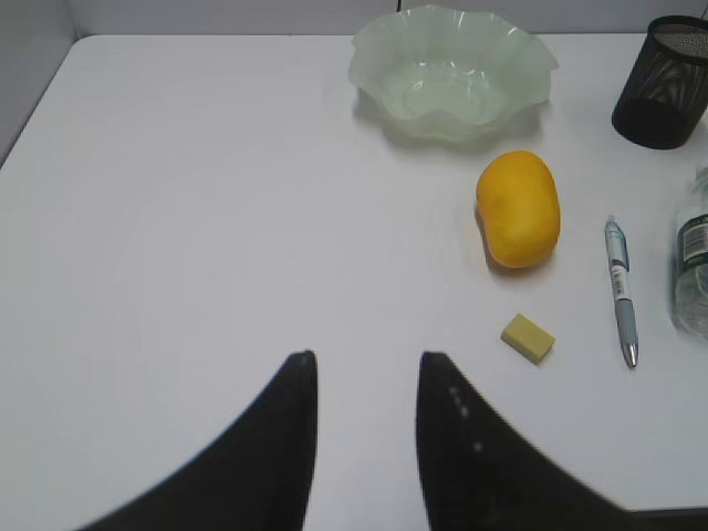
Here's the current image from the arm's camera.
If I drag the bottle at (691, 240) straight away from the smooth yellow-orange mango, which way does it move in the image, left or right?
=> right
If the arm on the image's right takes whichever of the two is further right, which does it take, the bottle at (691, 240) or the eraser?
=> the bottle
When listing objects in order starting from the image's right edge, does the smooth yellow-orange mango come before or after the gripper?
=> before
